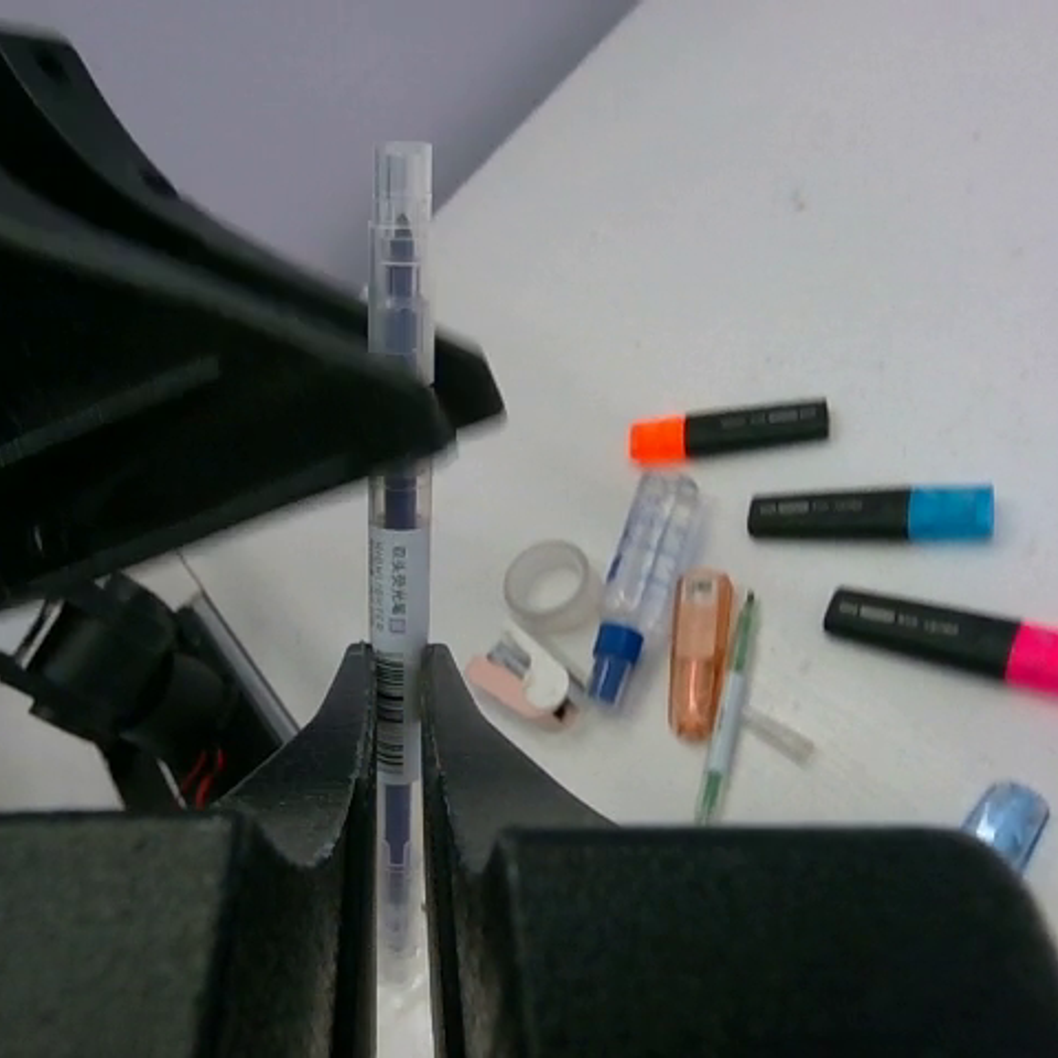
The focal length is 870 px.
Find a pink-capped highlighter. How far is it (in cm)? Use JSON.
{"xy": [1028, 655], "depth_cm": 33.8}
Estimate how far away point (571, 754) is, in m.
0.433
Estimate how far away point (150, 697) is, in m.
0.492
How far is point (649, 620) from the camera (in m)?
0.431
